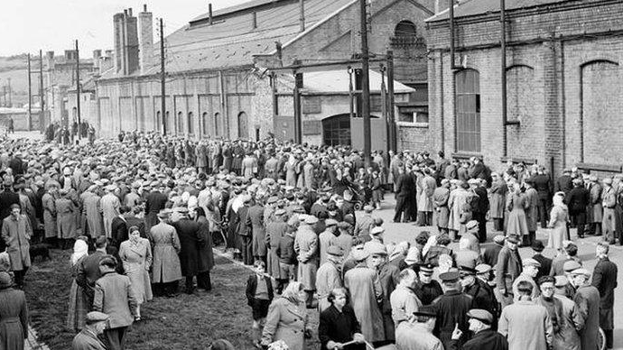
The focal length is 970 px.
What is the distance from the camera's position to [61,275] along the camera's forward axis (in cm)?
1968

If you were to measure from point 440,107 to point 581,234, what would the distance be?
491 inches

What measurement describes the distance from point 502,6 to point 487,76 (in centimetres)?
279

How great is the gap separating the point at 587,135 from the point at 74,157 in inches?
703

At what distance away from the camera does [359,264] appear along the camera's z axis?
1279 cm

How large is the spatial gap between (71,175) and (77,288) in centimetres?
1319

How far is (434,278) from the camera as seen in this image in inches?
476

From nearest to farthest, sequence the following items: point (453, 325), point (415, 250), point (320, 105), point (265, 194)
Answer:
point (453, 325)
point (415, 250)
point (265, 194)
point (320, 105)

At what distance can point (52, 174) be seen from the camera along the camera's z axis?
25.7m

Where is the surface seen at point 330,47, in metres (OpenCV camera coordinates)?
(0.93, -6.47, 49.47)

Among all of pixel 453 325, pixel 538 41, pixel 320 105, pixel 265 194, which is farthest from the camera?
pixel 320 105

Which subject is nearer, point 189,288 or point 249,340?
point 249,340

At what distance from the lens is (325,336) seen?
11051 millimetres

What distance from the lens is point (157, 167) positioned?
99.5 ft

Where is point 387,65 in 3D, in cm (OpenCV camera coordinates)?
(282, -405, 3616)

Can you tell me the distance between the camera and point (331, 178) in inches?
1105

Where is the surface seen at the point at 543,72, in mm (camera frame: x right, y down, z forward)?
(6805, -3010, 28902)

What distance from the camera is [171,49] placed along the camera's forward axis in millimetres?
73315

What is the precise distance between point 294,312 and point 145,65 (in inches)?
2430

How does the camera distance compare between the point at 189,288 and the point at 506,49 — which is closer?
the point at 189,288

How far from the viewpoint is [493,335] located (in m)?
8.97

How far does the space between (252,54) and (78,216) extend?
32.0 meters
